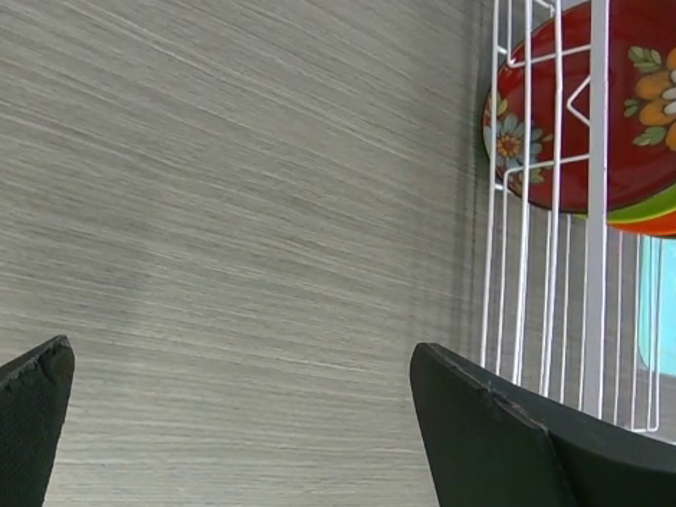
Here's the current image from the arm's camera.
(1) Is the glossy red floral plate @ <662, 35> sitting left or right of the fingertips? Reply in plain English.
Solution: Right, as far as I can tell.
(2) gripper pushed 0.43 m where it points... still short of the glossy red floral plate @ <662, 35>?
Solution: no
